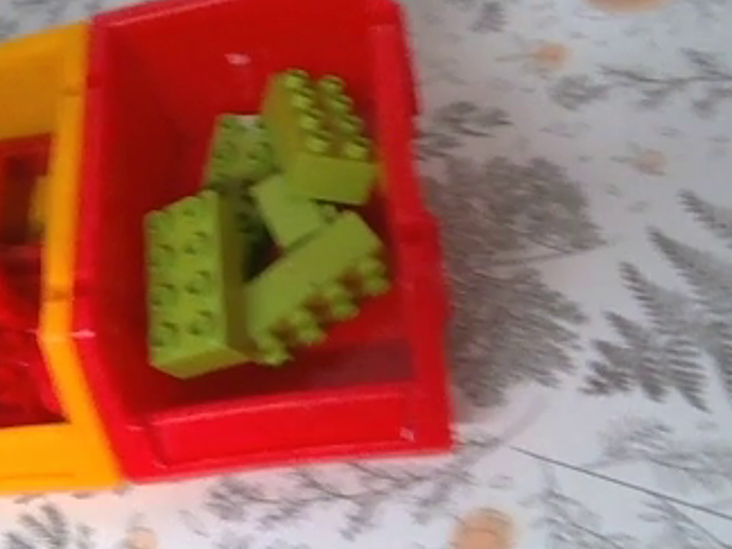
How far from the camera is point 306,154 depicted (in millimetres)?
333

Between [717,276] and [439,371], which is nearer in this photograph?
[439,371]

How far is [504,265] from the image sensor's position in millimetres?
356

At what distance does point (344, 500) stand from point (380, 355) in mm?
57

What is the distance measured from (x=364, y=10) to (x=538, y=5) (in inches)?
3.89

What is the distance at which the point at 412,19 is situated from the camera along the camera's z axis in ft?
1.367

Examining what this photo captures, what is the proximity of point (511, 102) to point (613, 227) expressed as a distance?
0.235 feet

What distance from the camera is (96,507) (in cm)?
34.0

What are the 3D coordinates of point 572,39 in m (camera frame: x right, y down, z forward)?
(0.087, -0.100, 0.396)

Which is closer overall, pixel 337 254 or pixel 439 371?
pixel 439 371

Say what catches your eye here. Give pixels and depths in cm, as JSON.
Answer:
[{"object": "red bin", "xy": [276, 419], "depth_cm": 30.0}]

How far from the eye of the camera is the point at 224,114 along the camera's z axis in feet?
1.290

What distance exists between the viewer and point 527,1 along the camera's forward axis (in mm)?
409

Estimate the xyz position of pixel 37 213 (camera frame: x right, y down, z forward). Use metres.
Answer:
(-0.153, -0.029, 0.397)

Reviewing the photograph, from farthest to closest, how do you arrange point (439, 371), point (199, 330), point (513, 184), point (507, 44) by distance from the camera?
point (507, 44) > point (513, 184) > point (199, 330) > point (439, 371)

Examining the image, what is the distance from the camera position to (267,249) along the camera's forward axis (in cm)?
35.3

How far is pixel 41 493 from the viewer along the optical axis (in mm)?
346

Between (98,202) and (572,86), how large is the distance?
0.204m
